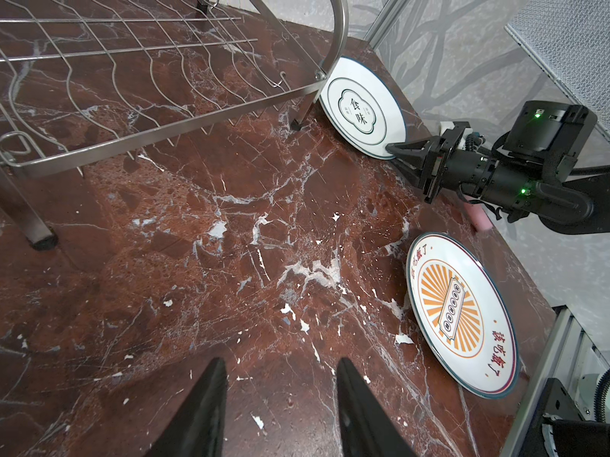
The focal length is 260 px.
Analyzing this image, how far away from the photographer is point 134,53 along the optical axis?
0.29 meters

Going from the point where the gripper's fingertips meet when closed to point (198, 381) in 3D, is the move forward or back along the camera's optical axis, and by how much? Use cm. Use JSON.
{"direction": "back", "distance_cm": 1.7}

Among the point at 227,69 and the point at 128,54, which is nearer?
the point at 128,54

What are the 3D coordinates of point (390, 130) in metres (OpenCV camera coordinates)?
(0.163, -0.176, 0.508)

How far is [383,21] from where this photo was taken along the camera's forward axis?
26.40 inches

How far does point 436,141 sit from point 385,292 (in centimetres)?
24.0

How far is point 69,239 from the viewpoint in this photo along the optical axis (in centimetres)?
18.6

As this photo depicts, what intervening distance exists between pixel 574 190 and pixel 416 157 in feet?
0.57

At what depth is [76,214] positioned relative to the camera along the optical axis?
0.639ft

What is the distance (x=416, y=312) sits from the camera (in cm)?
30.8

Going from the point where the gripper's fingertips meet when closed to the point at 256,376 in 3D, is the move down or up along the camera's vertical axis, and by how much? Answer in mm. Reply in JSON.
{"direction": "down", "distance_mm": 66}

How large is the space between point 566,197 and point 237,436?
1.304 ft

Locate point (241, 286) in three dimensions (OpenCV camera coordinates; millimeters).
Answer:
(-61, 51, 240)

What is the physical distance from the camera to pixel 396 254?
0.37m

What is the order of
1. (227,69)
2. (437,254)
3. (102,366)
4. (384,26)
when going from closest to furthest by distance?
(102,366) → (227,69) → (437,254) → (384,26)

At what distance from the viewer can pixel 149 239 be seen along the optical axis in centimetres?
21.5

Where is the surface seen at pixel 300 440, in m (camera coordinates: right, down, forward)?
(-0.005, 0.163, 0.212)

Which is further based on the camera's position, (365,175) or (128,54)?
(365,175)

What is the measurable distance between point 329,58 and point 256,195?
0.17m

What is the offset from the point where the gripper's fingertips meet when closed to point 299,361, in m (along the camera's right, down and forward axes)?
(0.002, 0.065, 0.145)

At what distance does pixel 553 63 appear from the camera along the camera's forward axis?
43.0 cm

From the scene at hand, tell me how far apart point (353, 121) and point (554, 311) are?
521 mm

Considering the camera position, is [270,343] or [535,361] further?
[535,361]

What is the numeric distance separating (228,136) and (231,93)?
0.08 meters

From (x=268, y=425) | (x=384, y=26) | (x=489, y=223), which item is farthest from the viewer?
(x=384, y=26)

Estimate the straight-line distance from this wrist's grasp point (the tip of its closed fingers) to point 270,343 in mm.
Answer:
148

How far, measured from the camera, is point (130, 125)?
25.1 centimetres
